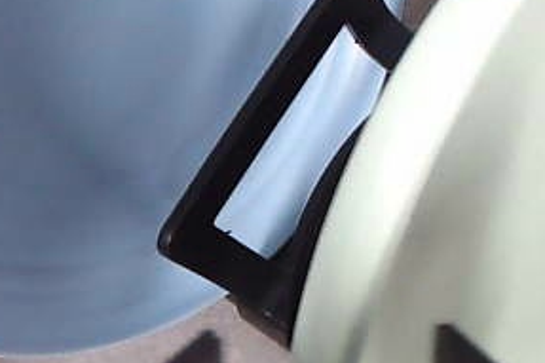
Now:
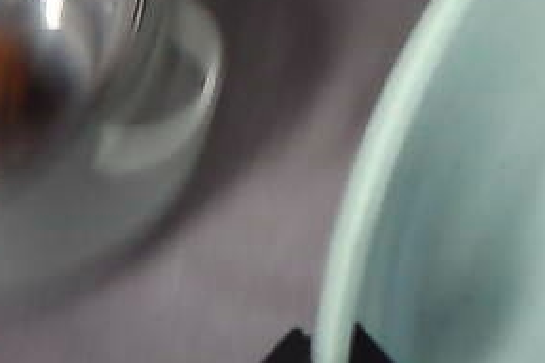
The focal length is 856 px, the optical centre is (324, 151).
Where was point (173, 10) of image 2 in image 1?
out of view
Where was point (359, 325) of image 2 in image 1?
on the gripper
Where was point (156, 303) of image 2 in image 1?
out of view
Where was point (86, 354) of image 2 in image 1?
out of view
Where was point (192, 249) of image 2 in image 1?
out of view
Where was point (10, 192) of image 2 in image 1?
out of view
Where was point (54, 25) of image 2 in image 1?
out of view
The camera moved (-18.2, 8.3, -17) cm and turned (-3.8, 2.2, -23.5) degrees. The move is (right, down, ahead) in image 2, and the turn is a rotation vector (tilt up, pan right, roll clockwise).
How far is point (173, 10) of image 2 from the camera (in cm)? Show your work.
Same point in image 1: out of view, so can't triangulate
Depth by eye ≈ 38.3 cm
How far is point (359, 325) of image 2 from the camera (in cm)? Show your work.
Same point in image 1: it moves with the camera, so can't triangulate
Depth by eye ≈ 12.4 cm
